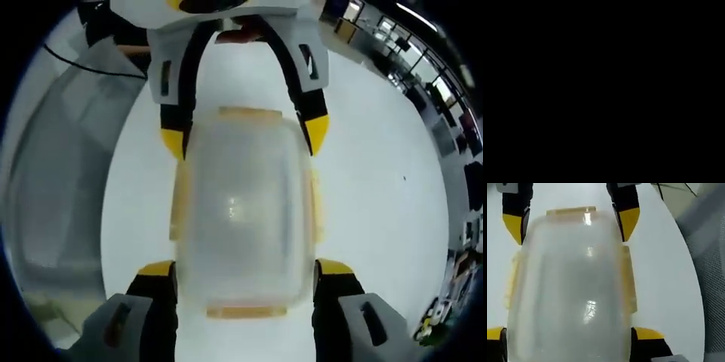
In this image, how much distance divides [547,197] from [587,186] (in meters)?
0.10

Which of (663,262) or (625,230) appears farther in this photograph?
(663,262)

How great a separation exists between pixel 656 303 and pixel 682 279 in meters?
0.06

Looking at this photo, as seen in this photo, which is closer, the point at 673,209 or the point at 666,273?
the point at 666,273

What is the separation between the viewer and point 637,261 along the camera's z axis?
204 mm

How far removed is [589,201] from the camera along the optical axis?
0.26 meters

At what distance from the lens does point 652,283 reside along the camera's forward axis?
19.2 centimetres

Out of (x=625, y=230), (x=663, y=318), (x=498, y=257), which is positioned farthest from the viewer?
(x=498, y=257)

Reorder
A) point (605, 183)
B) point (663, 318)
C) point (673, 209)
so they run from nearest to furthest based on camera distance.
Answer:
point (663, 318), point (605, 183), point (673, 209)

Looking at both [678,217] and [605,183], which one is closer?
[678,217]

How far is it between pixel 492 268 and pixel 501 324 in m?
0.11

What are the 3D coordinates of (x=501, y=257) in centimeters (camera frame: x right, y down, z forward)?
(-19.0, -2.6, 19.5)

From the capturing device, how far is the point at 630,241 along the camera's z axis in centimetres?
21.9

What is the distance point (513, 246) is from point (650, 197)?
319 millimetres

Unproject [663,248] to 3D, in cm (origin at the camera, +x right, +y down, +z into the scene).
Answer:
(10.0, -3.8, 21.7)

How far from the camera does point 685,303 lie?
7.11 inches

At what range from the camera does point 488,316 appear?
15.0 cm

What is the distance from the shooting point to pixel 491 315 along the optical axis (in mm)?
152

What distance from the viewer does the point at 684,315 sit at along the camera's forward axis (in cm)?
17.4

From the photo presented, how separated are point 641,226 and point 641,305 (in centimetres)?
14.1

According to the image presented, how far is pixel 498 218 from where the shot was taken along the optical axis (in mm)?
239

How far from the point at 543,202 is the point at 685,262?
1.049ft

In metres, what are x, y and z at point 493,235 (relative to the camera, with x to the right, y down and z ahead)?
(-0.243, -0.081, 0.216)
